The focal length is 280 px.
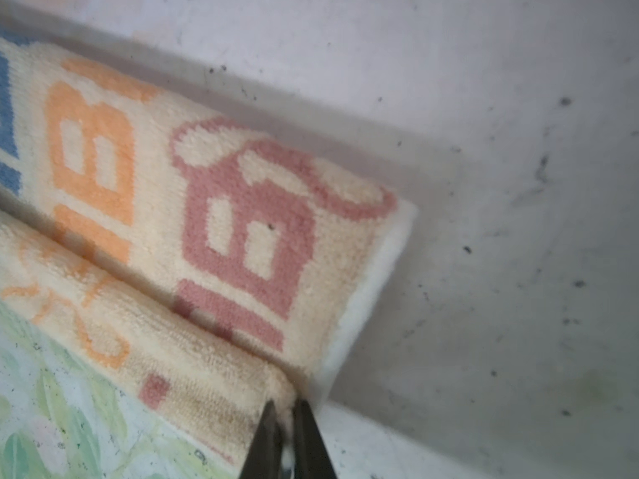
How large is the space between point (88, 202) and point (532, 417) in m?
0.158

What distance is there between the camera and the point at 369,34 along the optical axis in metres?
0.086

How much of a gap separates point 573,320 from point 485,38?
74 mm

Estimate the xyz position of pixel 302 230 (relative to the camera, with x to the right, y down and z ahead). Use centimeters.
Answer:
(-0.5, -0.2, 7.5)

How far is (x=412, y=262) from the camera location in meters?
0.092

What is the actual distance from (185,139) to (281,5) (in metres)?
0.049

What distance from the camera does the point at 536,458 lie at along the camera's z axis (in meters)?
0.091

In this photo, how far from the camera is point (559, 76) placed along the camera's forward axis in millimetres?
79

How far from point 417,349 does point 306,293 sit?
4.4 cm

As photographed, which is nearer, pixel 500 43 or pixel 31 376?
pixel 500 43

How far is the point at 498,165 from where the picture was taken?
84 mm

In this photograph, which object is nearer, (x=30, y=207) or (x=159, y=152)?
(x=159, y=152)

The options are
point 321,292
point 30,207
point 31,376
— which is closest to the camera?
point 321,292

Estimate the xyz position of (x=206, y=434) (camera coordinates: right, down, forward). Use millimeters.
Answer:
(-39, 64, 91)

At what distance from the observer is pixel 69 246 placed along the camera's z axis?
0.328 feet

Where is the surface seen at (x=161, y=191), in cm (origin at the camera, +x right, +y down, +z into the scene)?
(-4.9, -1.4, 8.3)

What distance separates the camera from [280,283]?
80 millimetres

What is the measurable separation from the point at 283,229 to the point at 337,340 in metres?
0.033

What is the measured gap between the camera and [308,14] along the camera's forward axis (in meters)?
0.088

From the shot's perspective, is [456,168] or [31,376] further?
[31,376]

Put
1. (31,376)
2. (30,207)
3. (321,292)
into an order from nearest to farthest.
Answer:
(321,292) < (30,207) < (31,376)

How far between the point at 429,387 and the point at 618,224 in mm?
64

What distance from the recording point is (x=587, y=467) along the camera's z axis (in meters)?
0.089
